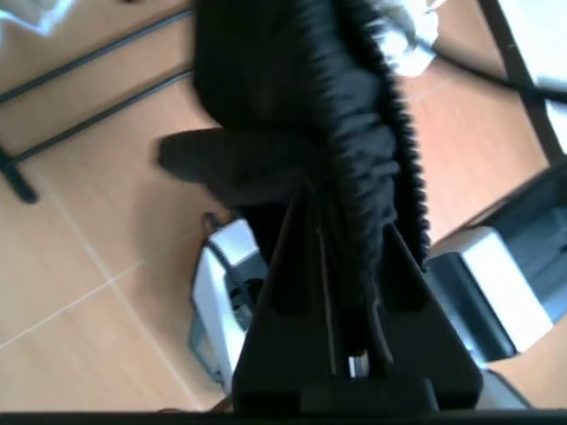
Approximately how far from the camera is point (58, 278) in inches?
46.03

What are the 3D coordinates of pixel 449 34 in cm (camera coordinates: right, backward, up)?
(63.6, -144.7, 68.4)

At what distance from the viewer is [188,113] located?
1.24 meters

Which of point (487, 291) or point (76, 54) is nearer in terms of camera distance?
point (487, 291)

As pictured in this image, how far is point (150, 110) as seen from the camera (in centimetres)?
122.4

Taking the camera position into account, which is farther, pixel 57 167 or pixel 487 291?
pixel 57 167

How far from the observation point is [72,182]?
118.0cm

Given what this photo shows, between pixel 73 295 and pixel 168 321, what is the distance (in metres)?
0.28

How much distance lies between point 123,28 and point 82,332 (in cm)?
92.6

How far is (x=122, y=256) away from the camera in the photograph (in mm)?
1206

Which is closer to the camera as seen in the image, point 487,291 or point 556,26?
point 487,291

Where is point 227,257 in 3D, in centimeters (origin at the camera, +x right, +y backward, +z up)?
(-14.4, -100.7, -11.6)

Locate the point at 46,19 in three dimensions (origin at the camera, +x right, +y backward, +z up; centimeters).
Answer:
(-69.2, -115.9, 56.6)

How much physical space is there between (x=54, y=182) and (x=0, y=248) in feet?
0.78

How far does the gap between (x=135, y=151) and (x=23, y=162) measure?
30.6cm

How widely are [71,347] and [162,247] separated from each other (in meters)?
0.39

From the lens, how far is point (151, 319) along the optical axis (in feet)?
3.98

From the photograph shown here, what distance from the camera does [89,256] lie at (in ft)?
3.90

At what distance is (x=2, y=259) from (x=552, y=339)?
2034mm

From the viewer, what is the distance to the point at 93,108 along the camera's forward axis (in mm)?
1193

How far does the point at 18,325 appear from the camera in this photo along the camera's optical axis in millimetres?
1141
